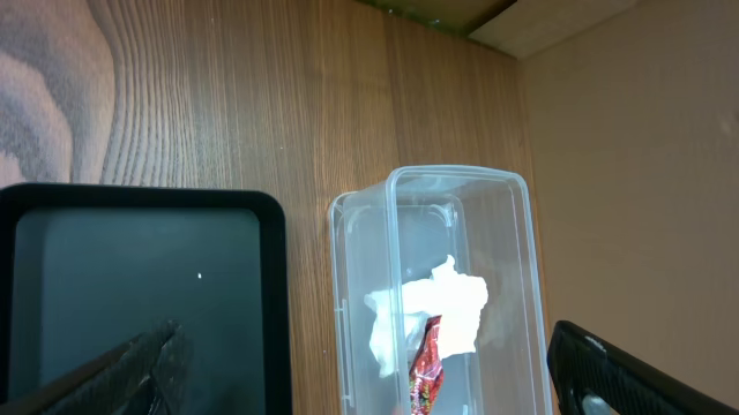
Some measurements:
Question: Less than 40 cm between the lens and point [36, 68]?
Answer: Yes

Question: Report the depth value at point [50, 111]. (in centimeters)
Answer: Roughly 27.1 cm

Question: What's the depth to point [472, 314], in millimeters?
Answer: Roughly 421 mm

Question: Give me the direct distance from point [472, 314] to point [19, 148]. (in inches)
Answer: Roughly 16.8 in

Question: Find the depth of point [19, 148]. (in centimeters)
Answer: Roughly 25.9 cm

